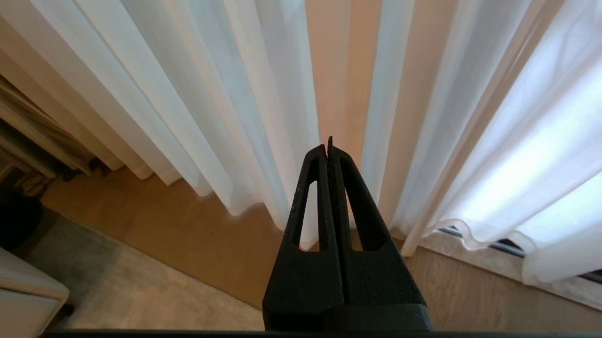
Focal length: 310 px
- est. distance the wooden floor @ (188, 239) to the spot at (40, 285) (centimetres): 45
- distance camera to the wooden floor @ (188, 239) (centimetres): 119
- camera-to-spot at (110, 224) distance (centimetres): 128
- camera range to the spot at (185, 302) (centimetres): 106
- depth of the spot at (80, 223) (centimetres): 130
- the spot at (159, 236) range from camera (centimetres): 121
